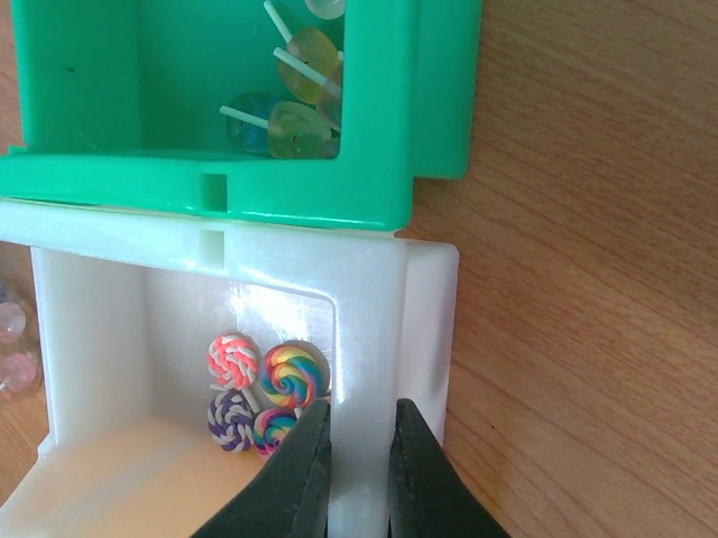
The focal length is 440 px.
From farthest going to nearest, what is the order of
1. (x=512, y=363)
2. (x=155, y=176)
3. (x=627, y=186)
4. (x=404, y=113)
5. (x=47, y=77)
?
1. (x=47, y=77)
2. (x=512, y=363)
3. (x=627, y=186)
4. (x=155, y=176)
5. (x=404, y=113)

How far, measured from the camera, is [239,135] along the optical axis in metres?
0.167

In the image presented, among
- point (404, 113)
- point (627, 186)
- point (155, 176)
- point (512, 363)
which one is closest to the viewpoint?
point (404, 113)

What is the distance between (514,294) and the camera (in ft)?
0.434

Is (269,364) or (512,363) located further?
(269,364)

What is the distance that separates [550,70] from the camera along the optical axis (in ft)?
0.390

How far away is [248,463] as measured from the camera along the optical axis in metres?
0.181

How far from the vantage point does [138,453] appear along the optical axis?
0.609 ft

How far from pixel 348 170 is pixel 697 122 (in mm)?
95

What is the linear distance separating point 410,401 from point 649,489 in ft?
0.306

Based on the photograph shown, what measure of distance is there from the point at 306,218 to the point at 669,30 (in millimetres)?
104

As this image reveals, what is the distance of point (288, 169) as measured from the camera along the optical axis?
2.83 inches

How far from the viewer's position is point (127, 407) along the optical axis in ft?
0.661

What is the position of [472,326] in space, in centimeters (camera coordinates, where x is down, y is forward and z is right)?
(1.9, 14.0, 3.6)

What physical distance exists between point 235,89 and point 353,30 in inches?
4.58

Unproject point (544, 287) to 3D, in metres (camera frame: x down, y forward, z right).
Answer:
(0.006, 0.128, 0.054)

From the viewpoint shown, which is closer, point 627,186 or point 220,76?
point 627,186

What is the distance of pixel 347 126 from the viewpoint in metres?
0.068

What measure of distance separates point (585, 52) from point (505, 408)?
4.14 inches

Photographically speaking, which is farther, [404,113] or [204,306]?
[204,306]

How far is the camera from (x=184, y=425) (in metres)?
0.204

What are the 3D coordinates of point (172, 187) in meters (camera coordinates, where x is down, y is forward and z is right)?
(-0.015, 0.084, -0.036)

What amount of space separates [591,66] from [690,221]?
0.047m
